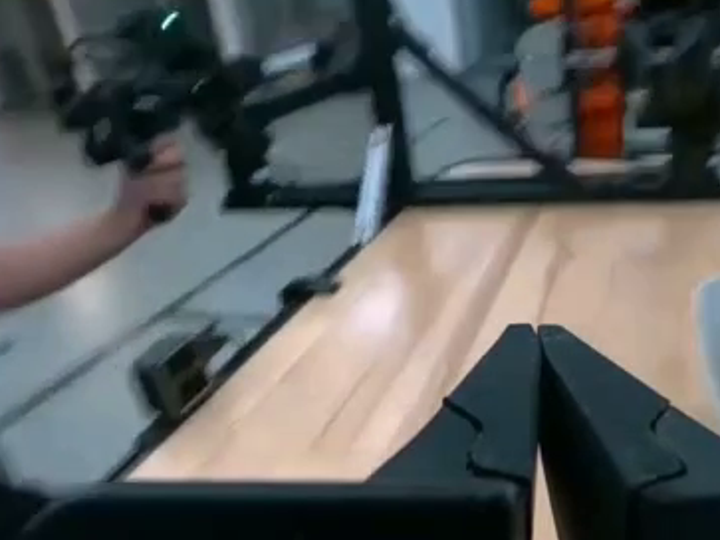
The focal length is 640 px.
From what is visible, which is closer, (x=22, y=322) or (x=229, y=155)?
(x=229, y=155)

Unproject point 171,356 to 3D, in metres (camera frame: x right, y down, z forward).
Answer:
(-0.128, 0.060, 0.479)

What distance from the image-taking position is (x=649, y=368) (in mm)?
420

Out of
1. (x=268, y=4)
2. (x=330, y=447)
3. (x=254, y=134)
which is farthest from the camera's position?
(x=268, y=4)

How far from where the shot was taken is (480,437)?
0.065 m

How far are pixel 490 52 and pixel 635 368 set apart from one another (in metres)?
4.457

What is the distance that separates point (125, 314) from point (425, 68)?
7.693ft

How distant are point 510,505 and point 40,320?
319.4 centimetres

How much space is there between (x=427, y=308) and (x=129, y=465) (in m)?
0.256

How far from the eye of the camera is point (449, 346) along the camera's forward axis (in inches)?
19.82

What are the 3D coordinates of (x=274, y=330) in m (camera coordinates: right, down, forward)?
(-0.072, 0.053, 0.591)

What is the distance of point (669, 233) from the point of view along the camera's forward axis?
1.996 ft

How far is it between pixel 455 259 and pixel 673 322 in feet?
0.795

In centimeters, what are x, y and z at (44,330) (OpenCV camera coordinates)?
(-124.9, 23.8, 283.9)

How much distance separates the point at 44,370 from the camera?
2497mm

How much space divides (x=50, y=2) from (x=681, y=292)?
4932 millimetres

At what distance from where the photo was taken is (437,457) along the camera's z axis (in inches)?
2.44

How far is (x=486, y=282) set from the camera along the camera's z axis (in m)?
0.591

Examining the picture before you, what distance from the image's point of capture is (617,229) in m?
0.639

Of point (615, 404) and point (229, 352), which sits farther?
point (229, 352)

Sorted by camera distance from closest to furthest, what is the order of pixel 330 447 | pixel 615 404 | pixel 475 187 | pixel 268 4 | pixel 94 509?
pixel 94 509 → pixel 615 404 → pixel 330 447 → pixel 475 187 → pixel 268 4

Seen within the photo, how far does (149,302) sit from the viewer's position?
9.452 ft

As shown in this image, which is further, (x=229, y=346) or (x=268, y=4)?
(x=268, y=4)
